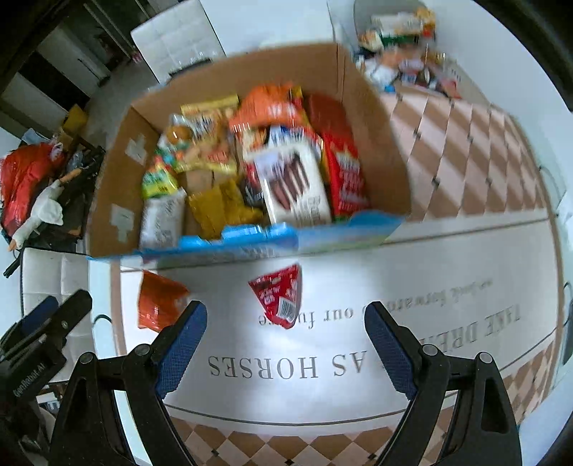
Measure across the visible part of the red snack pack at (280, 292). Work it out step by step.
True size ≈ 6.6 cm
Edge pixels: (273, 272), (292, 326)
Size in the image = sqrt((292 - 273)^2 + (326 - 272)^2) = 57 px
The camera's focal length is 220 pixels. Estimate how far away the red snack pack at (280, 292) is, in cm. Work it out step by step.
Depth = focal length * true size / size in the image = 220 * 6.6 / 57 = 25.5 cm
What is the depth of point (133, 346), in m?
0.276
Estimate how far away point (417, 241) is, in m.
0.239
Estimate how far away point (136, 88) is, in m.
1.651
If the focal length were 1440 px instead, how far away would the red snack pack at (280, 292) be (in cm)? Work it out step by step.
Depth = focal length * true size / size in the image = 1440 * 6.6 / 57 = 166.7 cm
